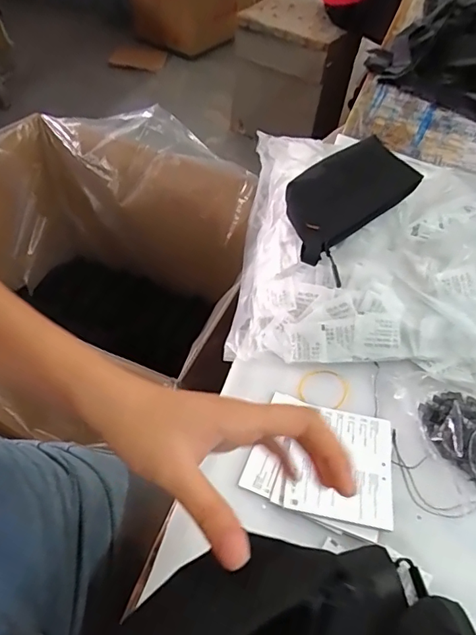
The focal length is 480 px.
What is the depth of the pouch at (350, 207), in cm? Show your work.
Opposite edges: (387, 149), (301, 260)
Actual size ≈ 15.7 cm
Apparent size = √((387 - 301)² + (260 - 149)²) = 140 px
Depth = focal length × actual size / apparent size = 480 × 15.7 / 140 = 53.8 cm
